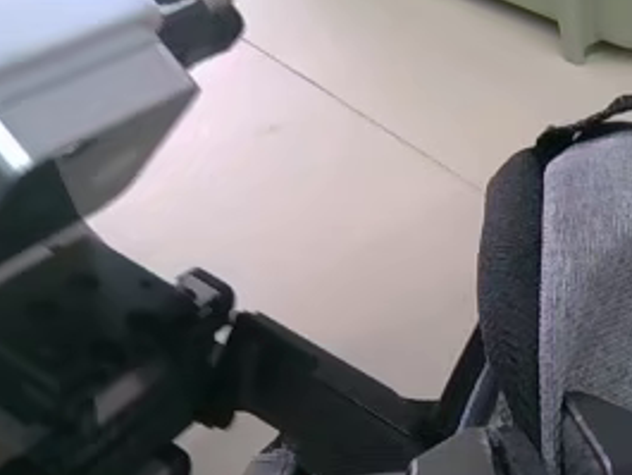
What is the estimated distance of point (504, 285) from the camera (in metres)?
0.117

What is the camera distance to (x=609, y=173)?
0.139m

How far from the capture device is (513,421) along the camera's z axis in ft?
0.335

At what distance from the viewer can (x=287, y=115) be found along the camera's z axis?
46.0 cm

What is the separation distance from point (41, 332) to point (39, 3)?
0.198 ft

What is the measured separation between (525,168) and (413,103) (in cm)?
31.4

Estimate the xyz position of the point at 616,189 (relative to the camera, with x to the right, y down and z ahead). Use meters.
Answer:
(0.044, -0.007, 0.134)

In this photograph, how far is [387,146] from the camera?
0.428 metres

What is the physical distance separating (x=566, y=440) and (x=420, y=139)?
1.145 feet

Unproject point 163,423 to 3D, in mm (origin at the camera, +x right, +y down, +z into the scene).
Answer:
(-30, 38, 193)

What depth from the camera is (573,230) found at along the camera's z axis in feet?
0.409

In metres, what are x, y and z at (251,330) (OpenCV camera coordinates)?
(-0.013, 0.019, 0.200)

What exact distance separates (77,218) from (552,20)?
39.9 centimetres

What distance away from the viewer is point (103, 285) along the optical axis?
18.9 cm

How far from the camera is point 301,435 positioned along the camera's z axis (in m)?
0.202

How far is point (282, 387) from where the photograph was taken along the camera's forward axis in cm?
20.1

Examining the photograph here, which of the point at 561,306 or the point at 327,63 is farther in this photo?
the point at 327,63

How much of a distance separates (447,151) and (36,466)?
28.4 cm
